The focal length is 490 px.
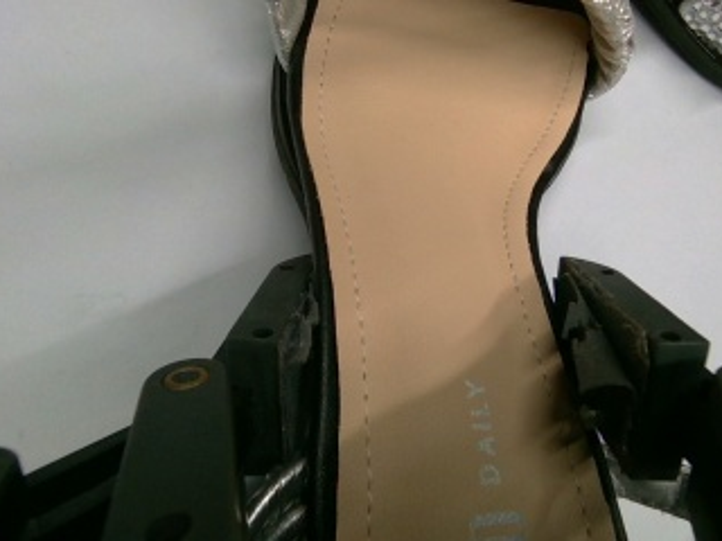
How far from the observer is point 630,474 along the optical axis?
0.070 meters

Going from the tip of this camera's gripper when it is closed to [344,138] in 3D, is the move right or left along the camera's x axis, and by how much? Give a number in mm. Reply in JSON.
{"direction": "left", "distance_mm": 22}

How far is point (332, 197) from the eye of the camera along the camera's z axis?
3.46 inches

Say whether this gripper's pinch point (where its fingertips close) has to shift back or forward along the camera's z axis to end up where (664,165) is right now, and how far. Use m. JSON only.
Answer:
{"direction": "forward", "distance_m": 0.048}

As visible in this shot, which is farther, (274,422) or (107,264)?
(107,264)

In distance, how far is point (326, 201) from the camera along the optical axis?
87 mm

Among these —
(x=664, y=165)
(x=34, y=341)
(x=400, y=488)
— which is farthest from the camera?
(x=664, y=165)

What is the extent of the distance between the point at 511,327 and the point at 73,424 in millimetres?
85

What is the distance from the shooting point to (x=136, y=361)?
104mm

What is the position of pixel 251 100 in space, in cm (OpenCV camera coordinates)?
(-2.7, -4.2, 12.4)

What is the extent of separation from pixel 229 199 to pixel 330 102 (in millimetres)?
36

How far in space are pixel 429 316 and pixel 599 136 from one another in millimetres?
111

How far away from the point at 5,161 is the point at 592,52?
145mm

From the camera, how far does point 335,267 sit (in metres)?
0.083

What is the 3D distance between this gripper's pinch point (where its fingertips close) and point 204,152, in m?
0.065

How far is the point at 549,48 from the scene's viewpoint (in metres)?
0.128

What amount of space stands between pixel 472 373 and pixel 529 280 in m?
0.021

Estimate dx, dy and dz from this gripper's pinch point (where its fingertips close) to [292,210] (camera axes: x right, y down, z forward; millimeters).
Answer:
(-35, -22, 8)

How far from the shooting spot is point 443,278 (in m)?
0.086

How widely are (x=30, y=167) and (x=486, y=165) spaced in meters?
0.095

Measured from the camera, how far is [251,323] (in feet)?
0.245

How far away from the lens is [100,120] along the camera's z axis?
0.113 metres

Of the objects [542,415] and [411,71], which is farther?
[411,71]

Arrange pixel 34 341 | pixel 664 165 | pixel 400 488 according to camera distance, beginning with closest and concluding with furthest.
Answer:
pixel 400 488, pixel 34 341, pixel 664 165

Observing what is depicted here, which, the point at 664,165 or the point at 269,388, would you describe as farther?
the point at 664,165

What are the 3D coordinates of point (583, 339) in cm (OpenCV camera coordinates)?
(3.8, 1.2, 8.1)

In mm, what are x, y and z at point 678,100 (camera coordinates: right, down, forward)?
(116, -63, 170)
